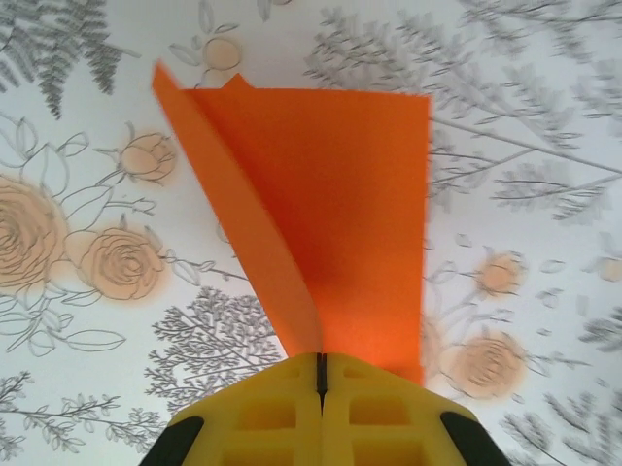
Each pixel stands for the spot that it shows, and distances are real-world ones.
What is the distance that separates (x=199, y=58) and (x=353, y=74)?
54 millimetres

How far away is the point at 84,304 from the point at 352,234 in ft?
0.331

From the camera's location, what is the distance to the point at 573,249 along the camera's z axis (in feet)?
0.496

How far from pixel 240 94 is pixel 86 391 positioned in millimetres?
124

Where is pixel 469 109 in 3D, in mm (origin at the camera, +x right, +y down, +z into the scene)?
(58, -47, 141)

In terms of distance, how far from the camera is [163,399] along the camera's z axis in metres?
0.144

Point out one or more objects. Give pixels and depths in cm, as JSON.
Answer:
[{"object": "orange paper plane", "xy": [340, 223], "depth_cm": 13.5}, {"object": "flower-printed table", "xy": [544, 117], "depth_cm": 14.4}]

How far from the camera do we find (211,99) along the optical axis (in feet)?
0.430

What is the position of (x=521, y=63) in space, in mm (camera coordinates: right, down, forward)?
(78, -64, 141)

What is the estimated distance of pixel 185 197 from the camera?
0.136 m

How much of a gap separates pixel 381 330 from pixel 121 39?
13.8cm

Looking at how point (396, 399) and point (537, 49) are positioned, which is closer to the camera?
point (396, 399)

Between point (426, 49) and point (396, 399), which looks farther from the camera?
point (426, 49)

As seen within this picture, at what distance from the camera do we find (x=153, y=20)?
0.421ft

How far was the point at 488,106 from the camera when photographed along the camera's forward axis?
0.465 feet

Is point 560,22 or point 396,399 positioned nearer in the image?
point 396,399

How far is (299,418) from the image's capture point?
0.206 ft

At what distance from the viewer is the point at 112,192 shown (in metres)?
0.134
